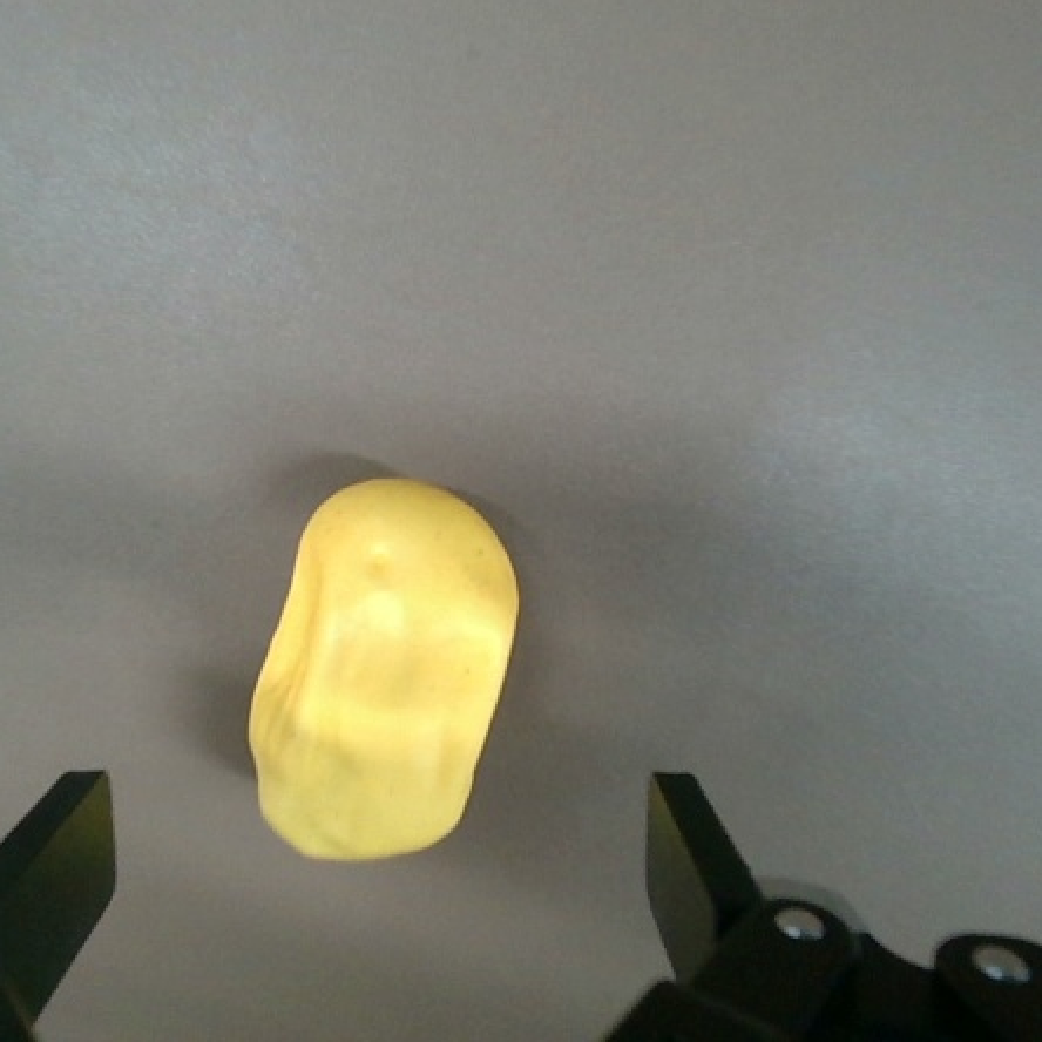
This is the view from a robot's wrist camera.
How much is the width of the yellow-orange potato?
Answer:
48mm
Along the viewing direction, how far away is the yellow-orange potato?
Answer:
175mm
Measure the yellow-orange potato for me, longest side.
Answer:
78mm
